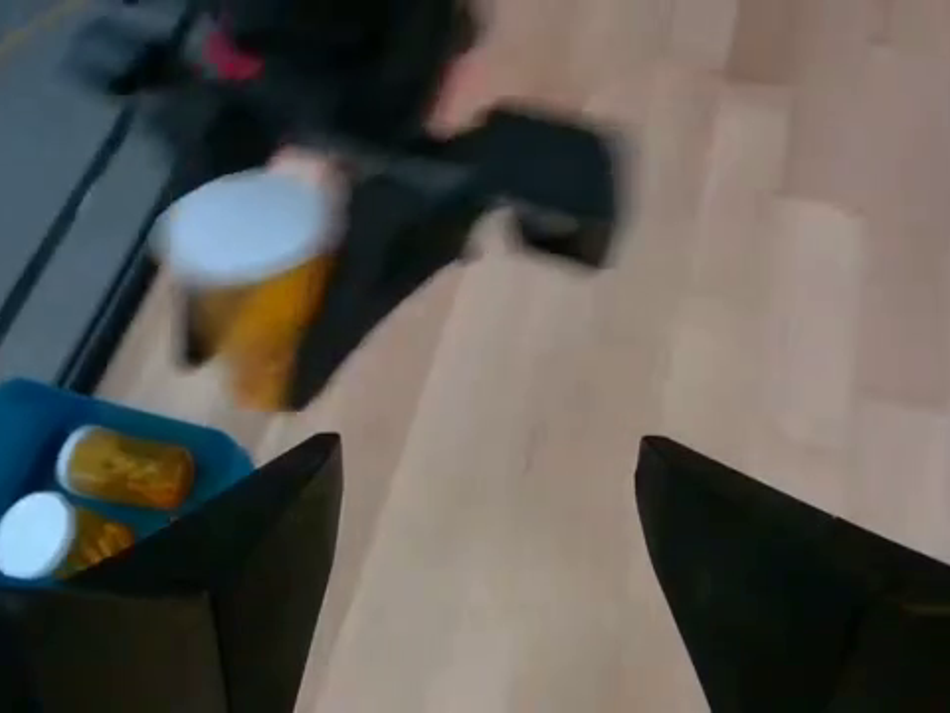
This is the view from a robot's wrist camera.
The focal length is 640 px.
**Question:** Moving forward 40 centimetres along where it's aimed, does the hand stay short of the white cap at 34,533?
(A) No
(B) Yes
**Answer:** A

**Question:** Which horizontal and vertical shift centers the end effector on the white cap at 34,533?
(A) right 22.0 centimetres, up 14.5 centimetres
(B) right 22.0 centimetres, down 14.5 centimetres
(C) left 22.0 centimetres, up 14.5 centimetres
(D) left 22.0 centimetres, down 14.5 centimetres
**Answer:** D

